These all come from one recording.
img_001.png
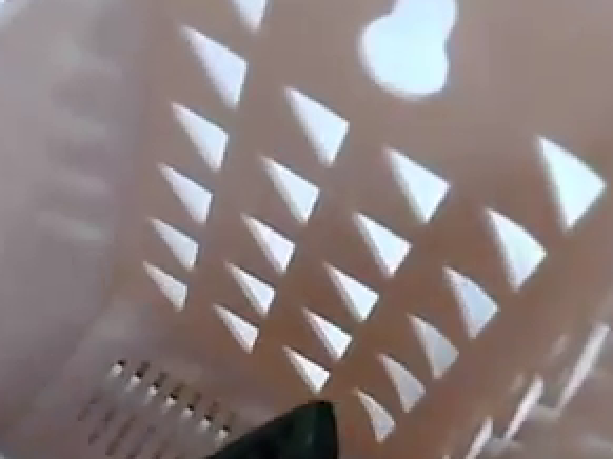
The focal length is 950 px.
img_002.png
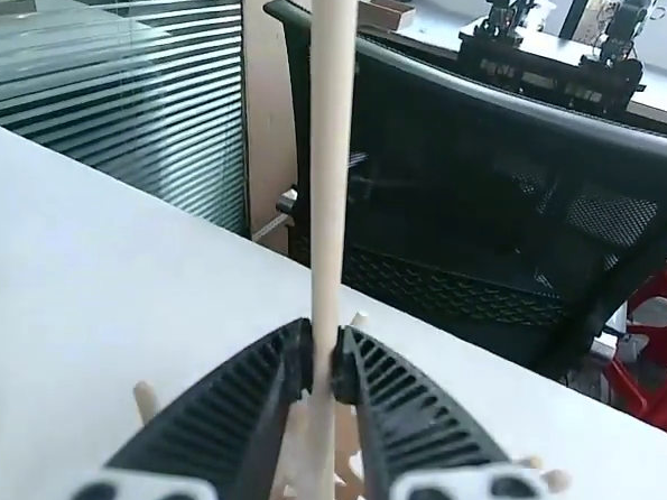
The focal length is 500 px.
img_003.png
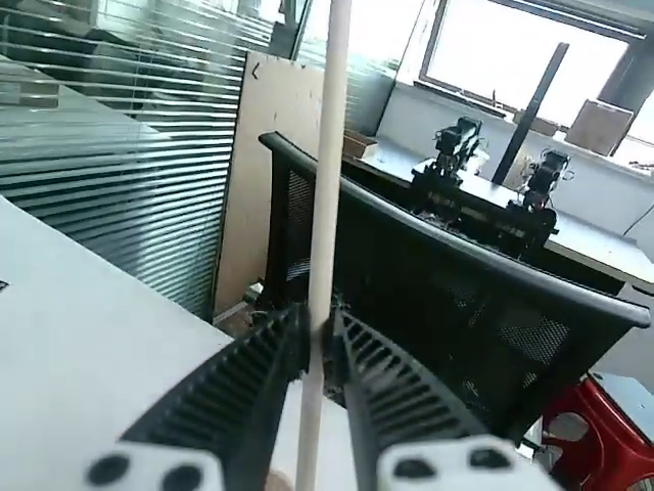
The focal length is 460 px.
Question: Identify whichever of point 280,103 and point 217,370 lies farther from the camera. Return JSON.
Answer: {"value": "point 280,103"}

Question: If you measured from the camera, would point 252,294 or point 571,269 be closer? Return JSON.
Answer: {"value": "point 252,294"}

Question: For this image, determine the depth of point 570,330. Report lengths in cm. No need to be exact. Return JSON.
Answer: {"value_cm": 51}

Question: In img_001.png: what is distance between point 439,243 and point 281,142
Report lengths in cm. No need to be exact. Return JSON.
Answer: {"value_cm": 3}

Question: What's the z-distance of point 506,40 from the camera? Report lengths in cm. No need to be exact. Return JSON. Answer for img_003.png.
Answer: {"value_cm": 194}

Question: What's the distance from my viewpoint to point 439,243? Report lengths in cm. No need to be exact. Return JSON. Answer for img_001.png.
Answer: {"value_cm": 16}

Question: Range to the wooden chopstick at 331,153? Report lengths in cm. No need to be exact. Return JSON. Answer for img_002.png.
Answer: {"value_cm": 11}

